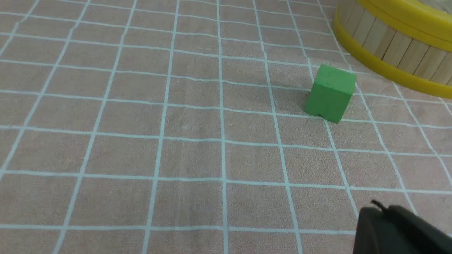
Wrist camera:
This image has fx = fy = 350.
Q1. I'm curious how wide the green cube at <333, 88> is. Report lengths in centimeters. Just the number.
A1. 3.4

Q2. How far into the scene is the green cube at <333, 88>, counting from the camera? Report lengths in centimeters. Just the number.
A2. 30.1

